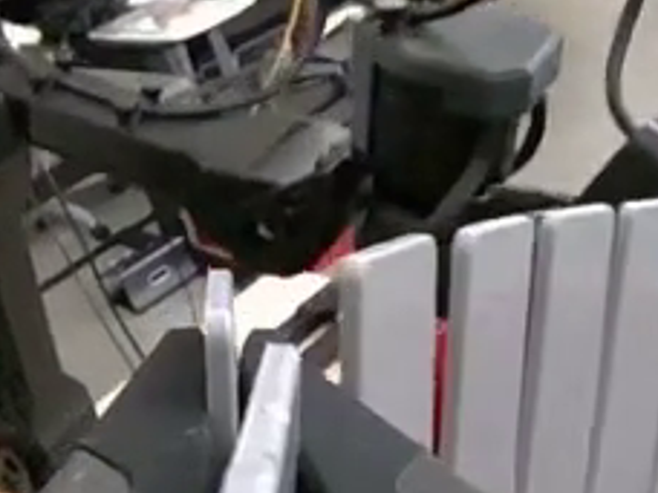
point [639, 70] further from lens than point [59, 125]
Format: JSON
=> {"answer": true}
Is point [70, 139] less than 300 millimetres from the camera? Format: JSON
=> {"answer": false}
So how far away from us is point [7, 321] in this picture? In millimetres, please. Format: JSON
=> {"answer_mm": 635}
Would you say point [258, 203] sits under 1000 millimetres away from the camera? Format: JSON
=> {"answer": true}
